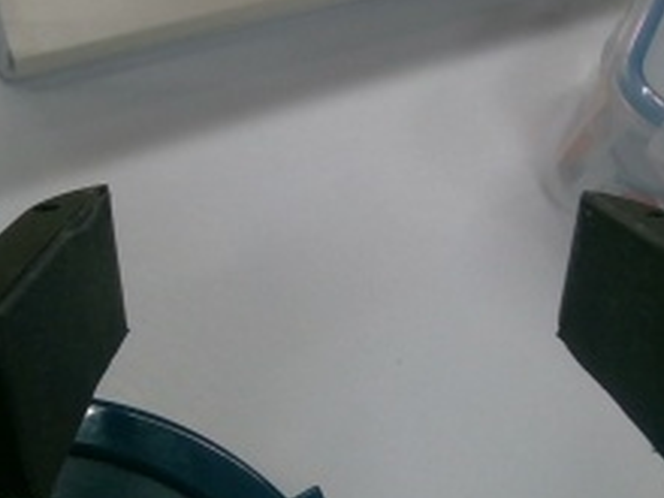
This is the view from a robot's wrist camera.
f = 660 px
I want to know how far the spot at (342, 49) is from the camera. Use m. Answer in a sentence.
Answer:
From the viewpoint of this photo, the spot at (342, 49) is 0.290 m away.
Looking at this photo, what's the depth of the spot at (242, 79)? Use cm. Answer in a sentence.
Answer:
The depth of the spot at (242, 79) is 26.8 cm.
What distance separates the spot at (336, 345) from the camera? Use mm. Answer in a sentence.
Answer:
The distance between the lens and the spot at (336, 345) is 222 mm.
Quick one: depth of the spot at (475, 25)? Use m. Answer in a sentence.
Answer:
Looking through the camera, the spot at (475, 25) is about 0.320 m away.
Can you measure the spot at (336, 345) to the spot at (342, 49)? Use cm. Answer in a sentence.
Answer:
A straight line from the spot at (336, 345) to the spot at (342, 49) would be 13.9 cm long.
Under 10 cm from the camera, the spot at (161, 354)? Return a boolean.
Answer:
False
